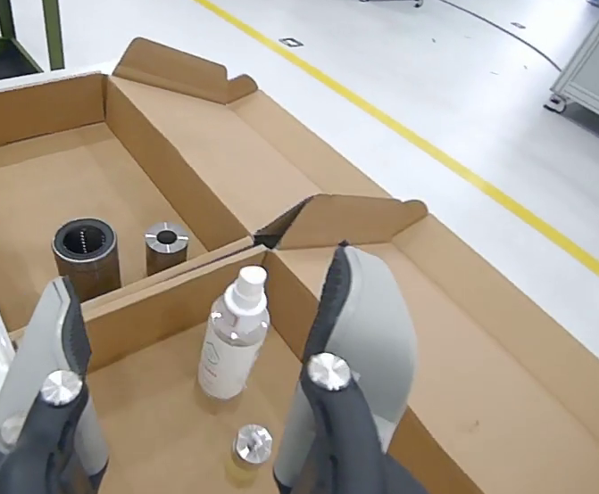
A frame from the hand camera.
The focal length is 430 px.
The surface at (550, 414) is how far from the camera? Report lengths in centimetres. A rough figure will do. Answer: about 41cm
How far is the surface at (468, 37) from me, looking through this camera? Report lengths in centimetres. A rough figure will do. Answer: about 352cm
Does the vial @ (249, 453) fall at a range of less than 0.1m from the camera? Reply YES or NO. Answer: NO
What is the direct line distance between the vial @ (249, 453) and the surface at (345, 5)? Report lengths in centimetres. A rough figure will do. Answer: about 365cm
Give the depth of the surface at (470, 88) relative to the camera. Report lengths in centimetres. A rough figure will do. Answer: about 274cm
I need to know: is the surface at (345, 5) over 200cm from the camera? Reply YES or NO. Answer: YES
